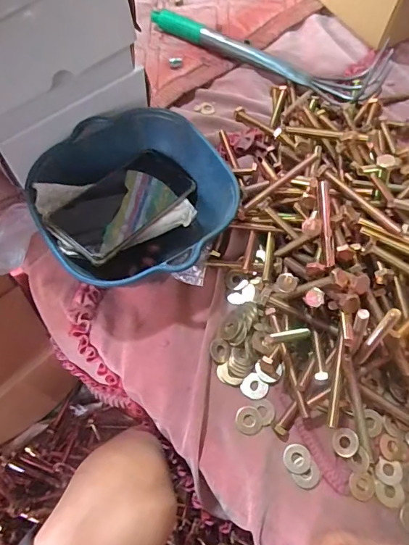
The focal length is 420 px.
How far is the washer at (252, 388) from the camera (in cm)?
41.4
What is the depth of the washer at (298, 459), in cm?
38.4
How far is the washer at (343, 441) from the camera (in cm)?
38.5
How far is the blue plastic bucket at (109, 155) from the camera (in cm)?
44.6
